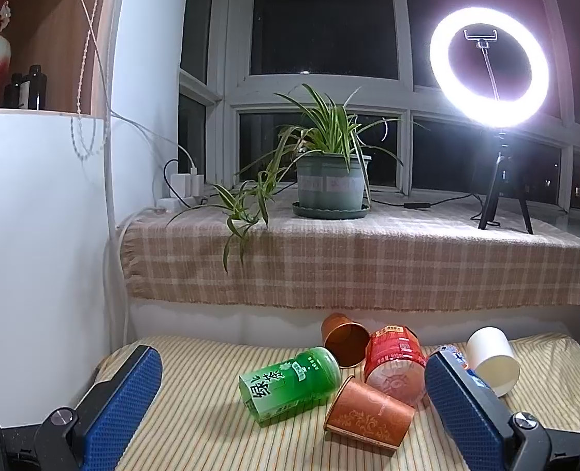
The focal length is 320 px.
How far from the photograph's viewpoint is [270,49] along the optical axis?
1115 millimetres

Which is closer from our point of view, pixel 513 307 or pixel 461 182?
pixel 513 307

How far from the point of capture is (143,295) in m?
0.520

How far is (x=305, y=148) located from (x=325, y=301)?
10.31 inches

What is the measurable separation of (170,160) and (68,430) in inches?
29.32

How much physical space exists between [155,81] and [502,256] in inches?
30.46

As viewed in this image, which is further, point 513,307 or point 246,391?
point 513,307

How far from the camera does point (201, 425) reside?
31.5cm

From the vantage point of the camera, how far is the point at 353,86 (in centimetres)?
110.1

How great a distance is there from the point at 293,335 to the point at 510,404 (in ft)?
1.200

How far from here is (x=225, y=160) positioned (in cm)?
117.7

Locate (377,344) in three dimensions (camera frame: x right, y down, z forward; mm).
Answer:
(111, 137, 378)

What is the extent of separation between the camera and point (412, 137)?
113.6cm

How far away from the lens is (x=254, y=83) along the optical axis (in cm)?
112.6

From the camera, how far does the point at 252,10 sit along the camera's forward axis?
105.5 centimetres

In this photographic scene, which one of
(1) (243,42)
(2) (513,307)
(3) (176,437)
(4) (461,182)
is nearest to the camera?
(3) (176,437)

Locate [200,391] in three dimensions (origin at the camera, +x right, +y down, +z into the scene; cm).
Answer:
(-12.0, 20.6, 37.6)

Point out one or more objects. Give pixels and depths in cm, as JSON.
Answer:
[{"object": "red bottle", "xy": [394, 365], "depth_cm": 32.9}, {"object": "sill", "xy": [356, 259], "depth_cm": 48.0}, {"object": "green tea can", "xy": [289, 385], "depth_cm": 33.2}, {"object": "potted plant", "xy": [330, 181], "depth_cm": 55.5}]
